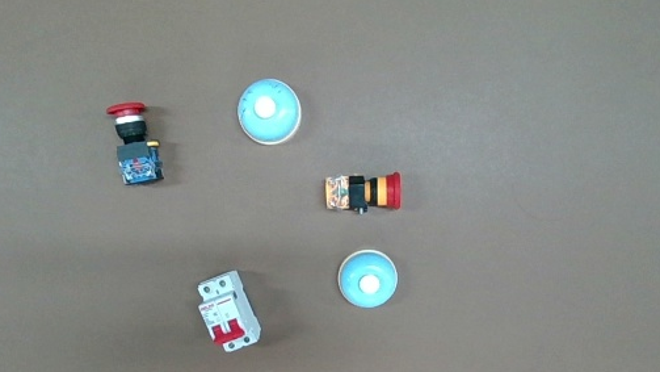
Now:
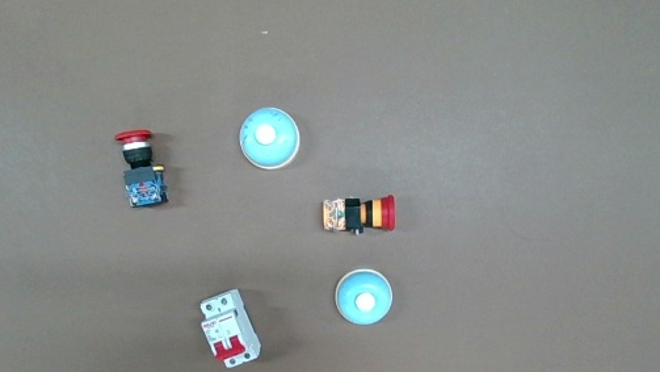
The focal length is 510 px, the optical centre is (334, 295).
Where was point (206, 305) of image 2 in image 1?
[204, 287]
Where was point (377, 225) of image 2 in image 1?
[382, 204]
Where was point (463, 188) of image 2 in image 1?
[473, 165]
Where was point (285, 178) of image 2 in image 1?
[286, 154]
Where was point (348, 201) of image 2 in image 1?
[352, 179]
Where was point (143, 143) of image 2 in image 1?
[137, 117]
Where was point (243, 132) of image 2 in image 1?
[241, 105]
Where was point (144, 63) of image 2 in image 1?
[137, 32]
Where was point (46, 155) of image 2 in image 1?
[35, 130]
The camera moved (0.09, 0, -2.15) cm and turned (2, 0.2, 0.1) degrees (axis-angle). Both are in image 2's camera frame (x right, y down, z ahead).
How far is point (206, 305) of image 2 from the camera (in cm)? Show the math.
Match in image 1: (204, 287)
Lens distortion: small
Without the rotation = (204, 287) rotated by (-2, -0.2, -0.1) degrees = (202, 305)
Shift in x = 202 - 206 = -4 px, too small to triangulate
Depth ≈ 54.2 cm
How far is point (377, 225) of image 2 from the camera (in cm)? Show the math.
Match in image 1: (382, 204)
Lens distortion: small
Without the rotation = (382, 204) rotated by (-2, -0.2, -0.1) degrees = (380, 222)
Shift in x = 380 - 377 = 3 px, too small to triangulate
Depth ≈ 54.3 cm
